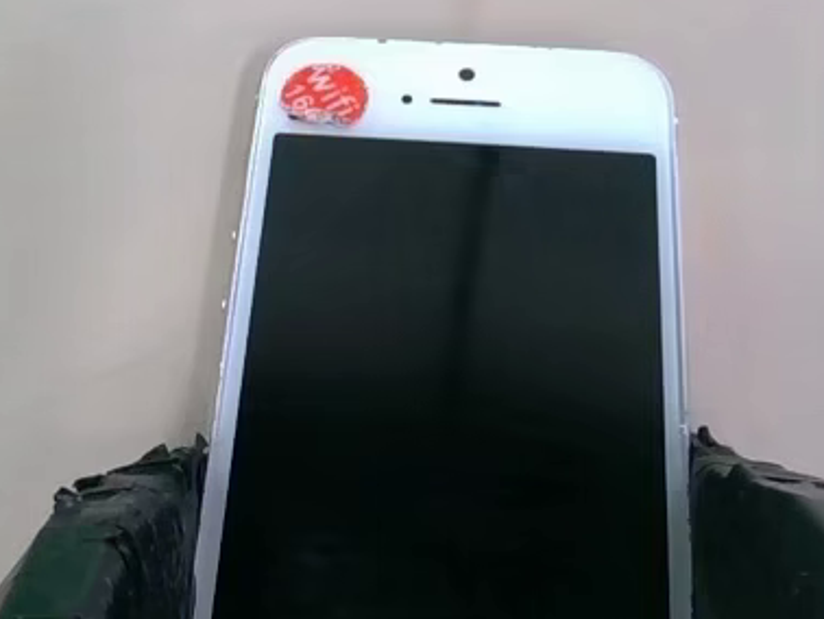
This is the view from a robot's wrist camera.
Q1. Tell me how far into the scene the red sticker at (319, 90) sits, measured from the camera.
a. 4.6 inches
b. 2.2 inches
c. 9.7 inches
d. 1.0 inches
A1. a

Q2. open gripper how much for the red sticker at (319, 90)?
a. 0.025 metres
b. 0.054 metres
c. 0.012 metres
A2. c

